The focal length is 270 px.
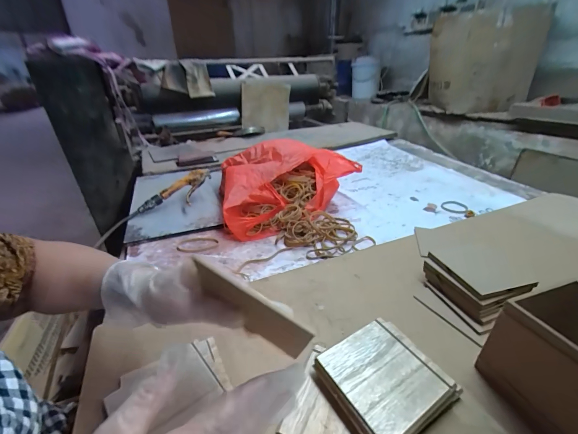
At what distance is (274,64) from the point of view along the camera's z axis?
139.4 centimetres

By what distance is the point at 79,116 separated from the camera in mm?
982

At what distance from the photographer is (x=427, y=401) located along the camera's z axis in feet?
0.900

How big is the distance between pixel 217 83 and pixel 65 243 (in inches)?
45.05

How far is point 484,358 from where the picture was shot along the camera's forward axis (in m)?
0.325

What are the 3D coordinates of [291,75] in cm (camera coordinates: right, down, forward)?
(1.2, -77.2, 149.3)

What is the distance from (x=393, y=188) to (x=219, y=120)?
94.7 cm

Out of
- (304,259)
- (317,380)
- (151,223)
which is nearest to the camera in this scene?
(317,380)

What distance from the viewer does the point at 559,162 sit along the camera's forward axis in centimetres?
138.8

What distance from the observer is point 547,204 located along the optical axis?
72.3cm

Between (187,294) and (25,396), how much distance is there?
12.7cm

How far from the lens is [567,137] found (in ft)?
4.272

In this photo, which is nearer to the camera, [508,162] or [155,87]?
[155,87]

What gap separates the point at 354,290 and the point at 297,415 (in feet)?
0.686

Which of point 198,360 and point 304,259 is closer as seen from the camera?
point 198,360

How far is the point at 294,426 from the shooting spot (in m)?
0.274

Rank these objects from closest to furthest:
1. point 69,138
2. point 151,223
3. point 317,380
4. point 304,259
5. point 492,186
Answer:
point 317,380 < point 304,259 < point 151,223 < point 492,186 < point 69,138

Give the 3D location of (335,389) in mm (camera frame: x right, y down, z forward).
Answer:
(49, 183, 290)

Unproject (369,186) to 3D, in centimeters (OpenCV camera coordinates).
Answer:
(24.5, -9.3, 83.4)

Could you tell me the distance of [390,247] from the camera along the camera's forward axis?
21.72 inches

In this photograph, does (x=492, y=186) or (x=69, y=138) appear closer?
(x=492, y=186)

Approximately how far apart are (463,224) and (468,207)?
114mm

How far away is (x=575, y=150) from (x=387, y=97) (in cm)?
156.6
